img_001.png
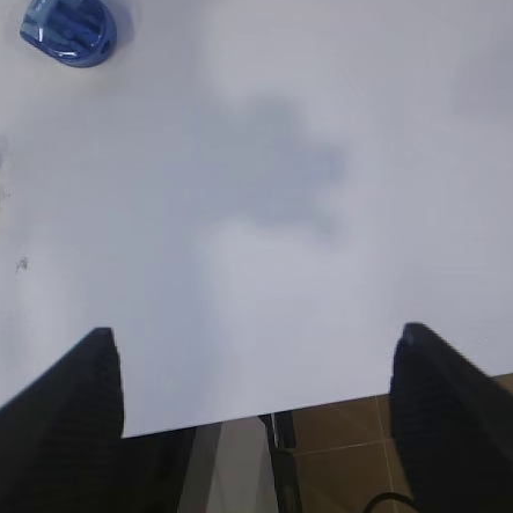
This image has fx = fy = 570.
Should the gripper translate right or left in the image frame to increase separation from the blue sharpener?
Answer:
Right
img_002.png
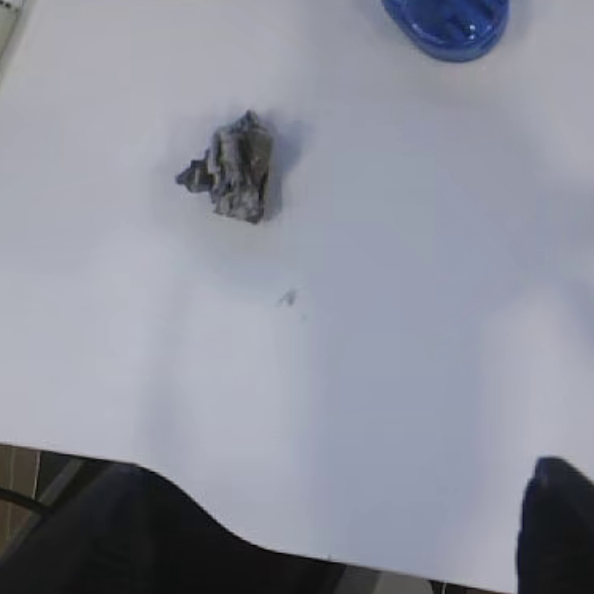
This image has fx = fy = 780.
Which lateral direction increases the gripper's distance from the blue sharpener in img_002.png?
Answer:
Left
